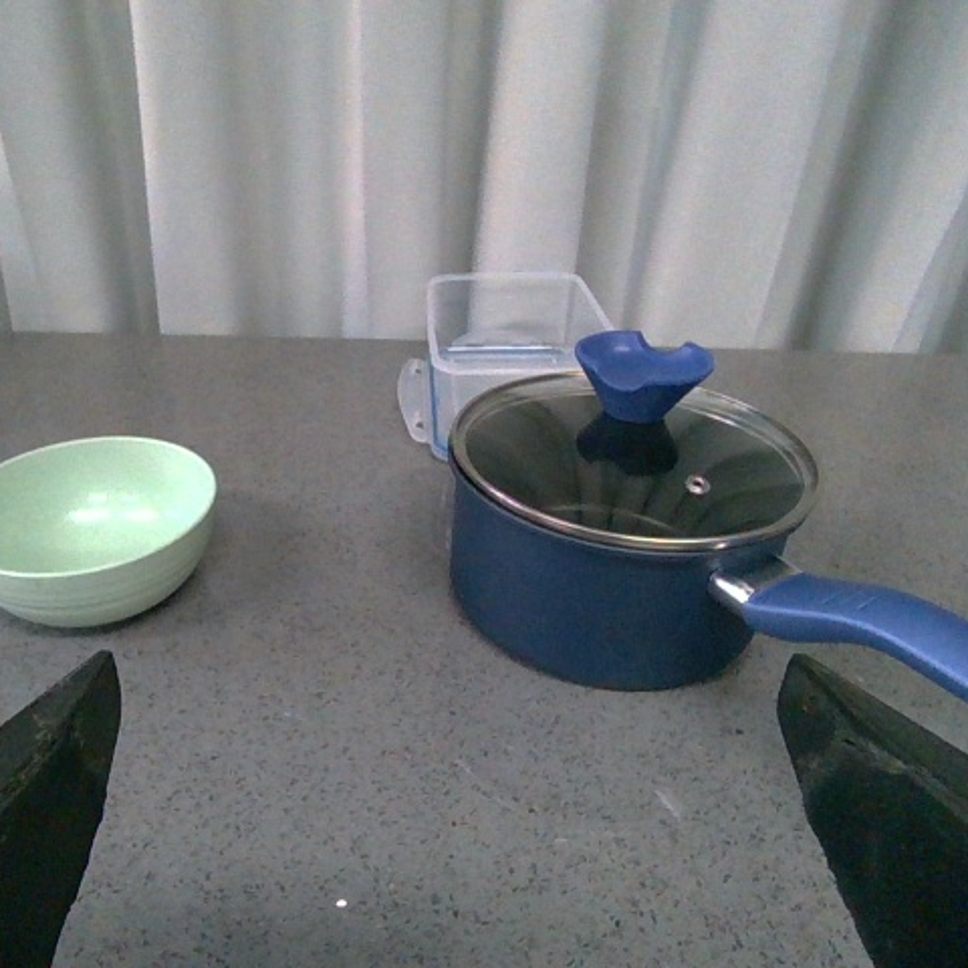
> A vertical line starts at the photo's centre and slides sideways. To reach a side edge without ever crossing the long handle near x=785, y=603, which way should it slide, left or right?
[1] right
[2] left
[2] left
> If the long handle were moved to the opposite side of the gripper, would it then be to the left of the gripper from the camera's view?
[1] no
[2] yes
[2] yes
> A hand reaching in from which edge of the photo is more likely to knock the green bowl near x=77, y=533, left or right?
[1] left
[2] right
[1] left
